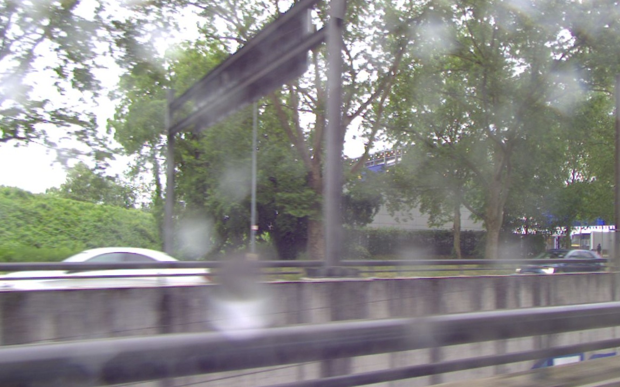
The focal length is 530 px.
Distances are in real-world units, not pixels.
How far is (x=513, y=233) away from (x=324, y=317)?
5586cm

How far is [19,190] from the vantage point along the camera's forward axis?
153ft

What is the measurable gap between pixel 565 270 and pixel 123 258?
1222cm

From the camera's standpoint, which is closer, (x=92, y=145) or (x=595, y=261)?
(x=595, y=261)

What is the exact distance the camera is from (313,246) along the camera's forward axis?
88.6ft

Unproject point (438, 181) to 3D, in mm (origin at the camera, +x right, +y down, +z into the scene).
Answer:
(7978, -659, 33053)

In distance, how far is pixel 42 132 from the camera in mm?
25946

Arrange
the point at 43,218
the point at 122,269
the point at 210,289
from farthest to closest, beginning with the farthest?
the point at 43,218 → the point at 122,269 → the point at 210,289

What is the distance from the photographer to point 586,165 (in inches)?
2177

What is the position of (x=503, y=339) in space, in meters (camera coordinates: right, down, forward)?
(5.09, 3.69, 13.72)

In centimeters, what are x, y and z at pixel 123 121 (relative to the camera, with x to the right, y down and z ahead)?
(-1352, -496, 3890)

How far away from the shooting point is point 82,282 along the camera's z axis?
33.1 ft

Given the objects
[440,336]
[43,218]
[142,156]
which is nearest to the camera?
[440,336]

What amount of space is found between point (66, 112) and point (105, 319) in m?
19.1

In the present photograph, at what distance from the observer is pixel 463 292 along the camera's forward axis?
13075 millimetres

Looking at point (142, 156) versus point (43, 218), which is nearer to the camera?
point (43, 218)

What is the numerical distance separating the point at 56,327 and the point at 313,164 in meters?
20.1

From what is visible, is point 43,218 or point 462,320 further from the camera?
point 43,218

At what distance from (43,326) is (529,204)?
49731 millimetres

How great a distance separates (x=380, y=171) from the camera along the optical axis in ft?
124

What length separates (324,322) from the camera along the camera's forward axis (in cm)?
1065

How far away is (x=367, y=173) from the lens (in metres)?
35.9

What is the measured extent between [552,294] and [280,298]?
865cm
